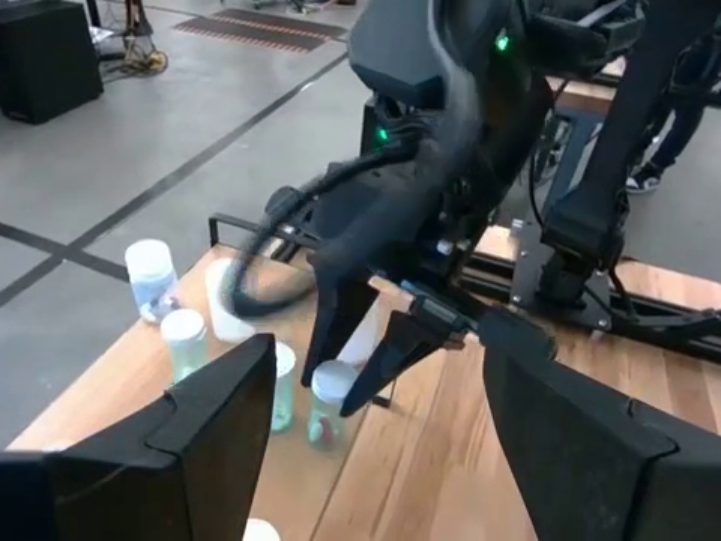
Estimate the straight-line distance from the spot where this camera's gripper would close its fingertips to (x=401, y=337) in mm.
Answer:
183

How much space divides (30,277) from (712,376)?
2153 mm

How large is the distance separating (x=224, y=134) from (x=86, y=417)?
114.15 inches

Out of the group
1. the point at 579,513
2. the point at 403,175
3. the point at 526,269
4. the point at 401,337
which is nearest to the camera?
the point at 579,513

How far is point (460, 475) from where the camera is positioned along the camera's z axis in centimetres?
46.5

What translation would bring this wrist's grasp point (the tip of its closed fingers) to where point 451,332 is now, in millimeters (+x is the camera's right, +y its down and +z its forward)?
(46, 17, 177)

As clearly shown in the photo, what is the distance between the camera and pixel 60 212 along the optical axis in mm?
2217

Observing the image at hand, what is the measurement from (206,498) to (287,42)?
4.973 m

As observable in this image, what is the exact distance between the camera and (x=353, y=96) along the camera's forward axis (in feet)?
11.747

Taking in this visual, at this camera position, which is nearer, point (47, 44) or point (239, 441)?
point (239, 441)

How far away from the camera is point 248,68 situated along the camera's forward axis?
3.902 m

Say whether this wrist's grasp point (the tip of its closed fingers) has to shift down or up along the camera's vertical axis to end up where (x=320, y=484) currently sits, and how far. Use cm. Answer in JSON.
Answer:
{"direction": "down", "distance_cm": 11.2}

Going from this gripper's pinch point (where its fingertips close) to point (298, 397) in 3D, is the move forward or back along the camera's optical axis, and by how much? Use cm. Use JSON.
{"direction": "forward", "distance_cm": 23.5}

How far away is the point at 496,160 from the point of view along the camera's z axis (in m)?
0.239

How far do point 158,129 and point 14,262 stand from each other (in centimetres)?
133.4

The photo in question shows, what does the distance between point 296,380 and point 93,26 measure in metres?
4.605

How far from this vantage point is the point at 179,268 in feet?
6.503

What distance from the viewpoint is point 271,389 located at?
9.9 centimetres

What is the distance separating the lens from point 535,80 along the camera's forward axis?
228 mm

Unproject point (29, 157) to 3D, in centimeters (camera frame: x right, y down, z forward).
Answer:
(-180.4, -61.7, 257.4)

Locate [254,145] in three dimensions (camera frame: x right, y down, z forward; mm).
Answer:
(-637, -752, 2904)

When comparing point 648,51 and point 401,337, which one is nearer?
point 401,337

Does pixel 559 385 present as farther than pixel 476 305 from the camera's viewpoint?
No

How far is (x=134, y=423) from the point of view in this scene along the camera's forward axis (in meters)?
0.063

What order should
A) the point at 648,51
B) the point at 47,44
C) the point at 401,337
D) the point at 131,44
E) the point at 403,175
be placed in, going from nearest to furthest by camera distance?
the point at 403,175, the point at 401,337, the point at 648,51, the point at 47,44, the point at 131,44

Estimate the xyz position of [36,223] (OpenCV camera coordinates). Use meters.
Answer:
(-1.465, -0.214, 2.140)

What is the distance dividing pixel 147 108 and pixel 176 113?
0.679 feet
